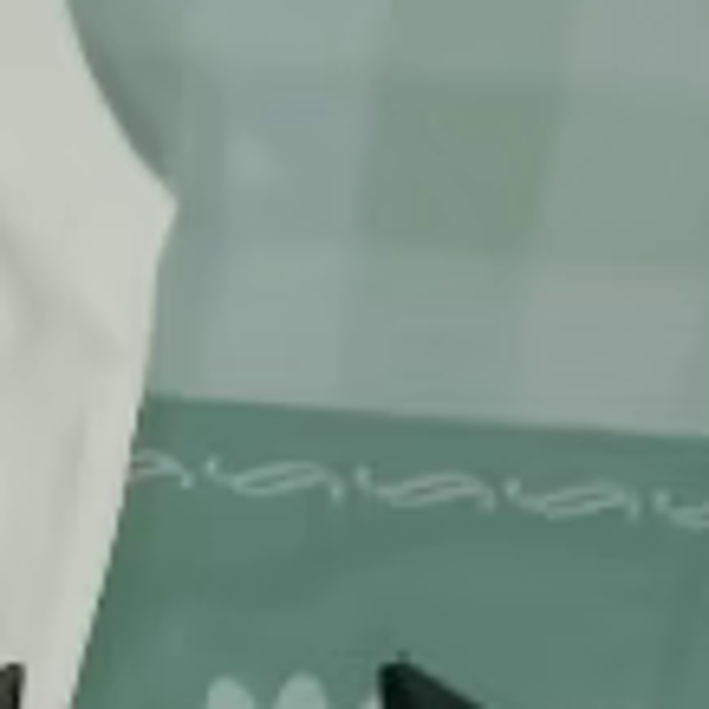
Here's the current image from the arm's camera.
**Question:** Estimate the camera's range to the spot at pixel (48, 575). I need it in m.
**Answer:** Around 0.362 meters.

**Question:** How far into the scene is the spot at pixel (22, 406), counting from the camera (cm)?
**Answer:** The depth is 34.9 centimeters.

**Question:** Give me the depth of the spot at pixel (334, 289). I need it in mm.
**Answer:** About 351 millimeters.

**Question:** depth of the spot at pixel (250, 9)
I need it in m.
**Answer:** 0.324 meters from the camera.

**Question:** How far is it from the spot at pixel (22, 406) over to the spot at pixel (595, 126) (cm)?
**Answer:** Best guess: 14.7 centimeters.

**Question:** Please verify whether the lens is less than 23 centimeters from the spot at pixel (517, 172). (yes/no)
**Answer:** No.

